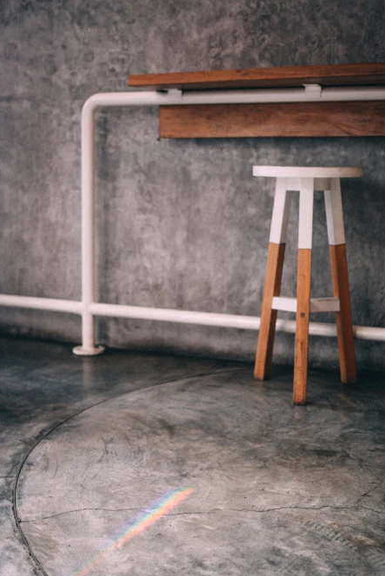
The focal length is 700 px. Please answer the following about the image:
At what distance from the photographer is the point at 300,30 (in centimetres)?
298

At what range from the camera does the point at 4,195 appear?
3658 millimetres

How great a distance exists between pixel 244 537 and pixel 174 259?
6.12 ft

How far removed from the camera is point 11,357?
10.7 ft

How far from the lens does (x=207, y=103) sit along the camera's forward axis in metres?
3.02

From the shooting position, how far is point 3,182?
365cm

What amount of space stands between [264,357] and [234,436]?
65cm

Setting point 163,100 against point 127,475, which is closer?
point 127,475

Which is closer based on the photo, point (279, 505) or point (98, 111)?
point (279, 505)

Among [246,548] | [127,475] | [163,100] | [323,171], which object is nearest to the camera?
[246,548]

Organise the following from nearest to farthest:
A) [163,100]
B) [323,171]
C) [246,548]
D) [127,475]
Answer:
[246,548]
[127,475]
[323,171]
[163,100]

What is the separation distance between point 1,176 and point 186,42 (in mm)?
1208

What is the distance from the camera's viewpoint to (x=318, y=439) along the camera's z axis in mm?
2237

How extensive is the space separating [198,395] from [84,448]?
0.66 m

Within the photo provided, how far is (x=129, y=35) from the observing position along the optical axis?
3283 millimetres

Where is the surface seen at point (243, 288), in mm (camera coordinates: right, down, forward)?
(233, 0, 3215)

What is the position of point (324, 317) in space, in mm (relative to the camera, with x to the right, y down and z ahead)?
(584, 130, 3085)

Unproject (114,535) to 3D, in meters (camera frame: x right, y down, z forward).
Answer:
(-0.18, 0.57, 1.62)

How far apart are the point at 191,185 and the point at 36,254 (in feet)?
3.04

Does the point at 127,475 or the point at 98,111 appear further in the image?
the point at 98,111

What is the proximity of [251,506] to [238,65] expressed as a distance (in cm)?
205

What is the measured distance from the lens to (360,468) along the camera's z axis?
2.01 metres

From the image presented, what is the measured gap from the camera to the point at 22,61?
353 cm
